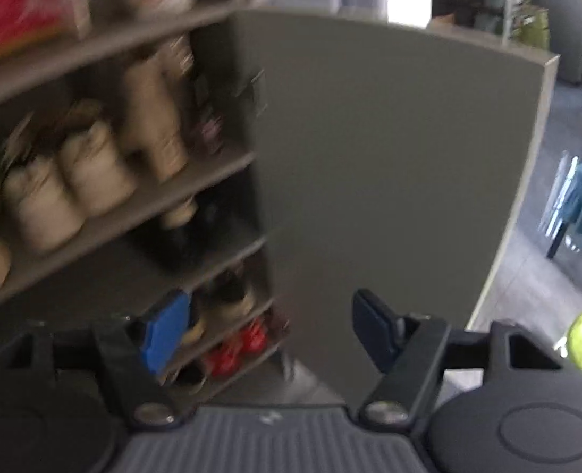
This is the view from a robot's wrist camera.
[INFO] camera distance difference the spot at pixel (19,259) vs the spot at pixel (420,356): 376 mm.
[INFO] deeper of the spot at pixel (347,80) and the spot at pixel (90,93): The spot at pixel (90,93).
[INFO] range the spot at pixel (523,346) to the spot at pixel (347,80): 402 mm.
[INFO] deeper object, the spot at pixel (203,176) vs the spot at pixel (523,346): The spot at pixel (203,176).
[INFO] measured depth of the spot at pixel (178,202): 619 mm.
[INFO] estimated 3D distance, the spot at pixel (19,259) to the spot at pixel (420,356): 553 mm.
